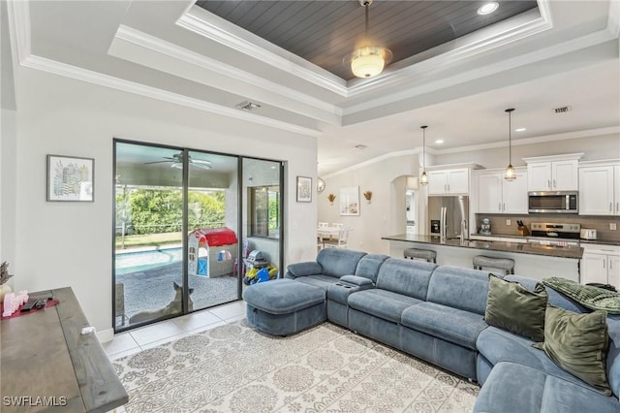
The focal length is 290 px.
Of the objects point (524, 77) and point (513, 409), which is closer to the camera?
point (513, 409)

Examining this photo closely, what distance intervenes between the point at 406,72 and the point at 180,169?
10.8ft

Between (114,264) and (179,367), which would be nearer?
(179,367)

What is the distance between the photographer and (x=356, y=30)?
124 inches

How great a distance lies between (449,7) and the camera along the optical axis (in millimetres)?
2779

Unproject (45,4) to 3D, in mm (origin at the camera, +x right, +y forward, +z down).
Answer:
(-1940, 2131, -1479)

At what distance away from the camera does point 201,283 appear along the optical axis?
14.6 ft

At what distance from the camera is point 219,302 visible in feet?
14.7

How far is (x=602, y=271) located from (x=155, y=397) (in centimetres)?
653

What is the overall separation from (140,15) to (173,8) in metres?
0.34

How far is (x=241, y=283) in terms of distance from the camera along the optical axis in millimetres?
4707

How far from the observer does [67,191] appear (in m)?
3.05

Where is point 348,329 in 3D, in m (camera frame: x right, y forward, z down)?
(0.48, 3.62, 1.53)

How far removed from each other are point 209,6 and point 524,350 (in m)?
3.97

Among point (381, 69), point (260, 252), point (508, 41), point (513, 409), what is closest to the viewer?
point (513, 409)

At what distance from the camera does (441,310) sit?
2.95m

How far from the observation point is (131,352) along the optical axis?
3.05 m

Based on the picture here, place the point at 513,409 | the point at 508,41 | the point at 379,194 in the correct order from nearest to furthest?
the point at 513,409, the point at 508,41, the point at 379,194

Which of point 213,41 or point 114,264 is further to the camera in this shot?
point 114,264

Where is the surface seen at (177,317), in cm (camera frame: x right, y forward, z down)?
(-180, 397, 151)

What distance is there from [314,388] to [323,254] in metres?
2.39

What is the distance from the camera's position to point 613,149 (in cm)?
523

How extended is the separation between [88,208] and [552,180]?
291 inches
